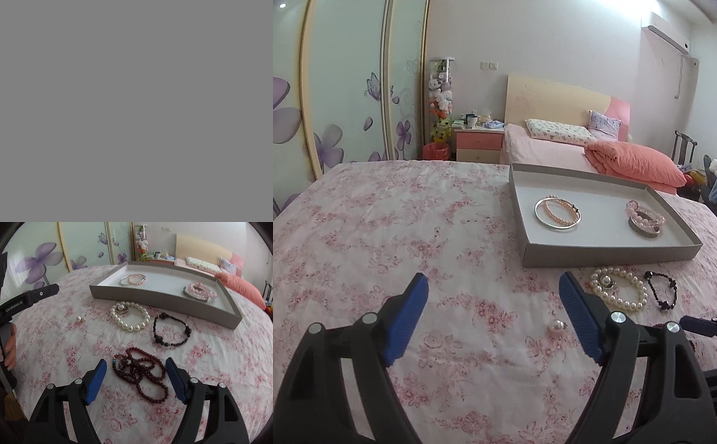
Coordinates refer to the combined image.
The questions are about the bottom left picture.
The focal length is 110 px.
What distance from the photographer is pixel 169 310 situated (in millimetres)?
183

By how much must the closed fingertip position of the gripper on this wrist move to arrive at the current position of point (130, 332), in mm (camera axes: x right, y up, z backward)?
(-9, 37, -27)

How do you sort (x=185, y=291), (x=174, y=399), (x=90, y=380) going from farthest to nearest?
(x=185, y=291), (x=174, y=399), (x=90, y=380)

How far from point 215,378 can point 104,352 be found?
0.157 metres

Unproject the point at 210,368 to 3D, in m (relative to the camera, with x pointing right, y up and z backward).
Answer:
(0.100, -0.049, -0.110)

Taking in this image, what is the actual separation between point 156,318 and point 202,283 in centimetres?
24.8

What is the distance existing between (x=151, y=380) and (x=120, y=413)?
53 millimetres

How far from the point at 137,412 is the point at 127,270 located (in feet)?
1.275

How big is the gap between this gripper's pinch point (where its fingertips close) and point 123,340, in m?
0.037

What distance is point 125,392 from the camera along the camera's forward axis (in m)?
0.103

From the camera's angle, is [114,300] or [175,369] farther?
[114,300]

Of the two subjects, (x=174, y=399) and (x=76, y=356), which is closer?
(x=174, y=399)

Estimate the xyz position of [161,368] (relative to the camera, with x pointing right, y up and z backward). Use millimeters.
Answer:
(30, -43, -119)

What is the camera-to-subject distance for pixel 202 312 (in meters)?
0.155

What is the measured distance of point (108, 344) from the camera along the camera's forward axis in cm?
14.5

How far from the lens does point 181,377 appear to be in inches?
3.03

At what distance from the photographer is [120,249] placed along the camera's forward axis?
137.9cm

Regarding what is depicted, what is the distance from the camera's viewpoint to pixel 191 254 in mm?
1377

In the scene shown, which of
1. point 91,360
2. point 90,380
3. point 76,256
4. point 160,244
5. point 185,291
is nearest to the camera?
point 90,380

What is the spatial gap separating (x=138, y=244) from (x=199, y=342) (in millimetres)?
2205

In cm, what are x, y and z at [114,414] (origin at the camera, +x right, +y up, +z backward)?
(-2.4, -8.8, -8.7)

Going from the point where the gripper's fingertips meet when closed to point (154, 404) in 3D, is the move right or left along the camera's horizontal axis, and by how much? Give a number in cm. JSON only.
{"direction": "right", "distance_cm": 1.8}

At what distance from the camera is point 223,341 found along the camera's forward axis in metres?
0.133

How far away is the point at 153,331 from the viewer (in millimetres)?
150

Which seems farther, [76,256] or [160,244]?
[160,244]

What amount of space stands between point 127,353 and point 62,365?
0.101 metres

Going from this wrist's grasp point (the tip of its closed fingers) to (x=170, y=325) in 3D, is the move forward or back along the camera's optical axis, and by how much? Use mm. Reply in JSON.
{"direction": "forward", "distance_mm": 32}
